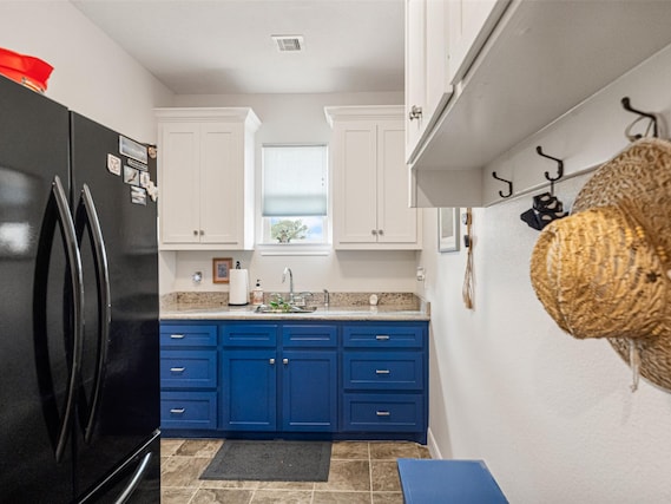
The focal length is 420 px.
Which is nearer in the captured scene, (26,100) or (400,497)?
(26,100)

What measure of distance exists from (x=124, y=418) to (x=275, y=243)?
2.45 m

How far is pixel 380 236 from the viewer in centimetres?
339

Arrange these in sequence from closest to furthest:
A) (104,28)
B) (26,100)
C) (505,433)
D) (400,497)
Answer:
(26,100)
(505,433)
(400,497)
(104,28)

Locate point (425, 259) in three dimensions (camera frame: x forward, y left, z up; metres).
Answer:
(3.21, -0.68, -0.05)

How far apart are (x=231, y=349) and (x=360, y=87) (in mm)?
2377

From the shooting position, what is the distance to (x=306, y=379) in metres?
3.04

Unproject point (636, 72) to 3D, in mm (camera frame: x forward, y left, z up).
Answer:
(640, -461, 275)

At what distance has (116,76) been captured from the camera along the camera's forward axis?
2.92 meters

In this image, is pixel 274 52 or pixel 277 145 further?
pixel 277 145

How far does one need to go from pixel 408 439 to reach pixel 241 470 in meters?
1.18

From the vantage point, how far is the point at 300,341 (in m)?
3.05

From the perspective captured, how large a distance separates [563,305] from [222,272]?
11.3 feet

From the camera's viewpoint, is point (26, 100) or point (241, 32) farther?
point (241, 32)

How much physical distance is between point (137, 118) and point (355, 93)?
1782 mm

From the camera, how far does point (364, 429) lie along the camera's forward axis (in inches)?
118

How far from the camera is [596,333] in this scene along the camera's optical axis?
51cm

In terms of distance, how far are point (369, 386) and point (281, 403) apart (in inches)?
25.5

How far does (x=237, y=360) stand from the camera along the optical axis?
305cm

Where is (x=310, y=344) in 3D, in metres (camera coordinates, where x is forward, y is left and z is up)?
(3.04, 0.18, -0.67)

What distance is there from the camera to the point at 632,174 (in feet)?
1.82

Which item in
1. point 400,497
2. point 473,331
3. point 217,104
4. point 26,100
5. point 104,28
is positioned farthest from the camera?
point 217,104

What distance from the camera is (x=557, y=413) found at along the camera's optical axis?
3.33ft
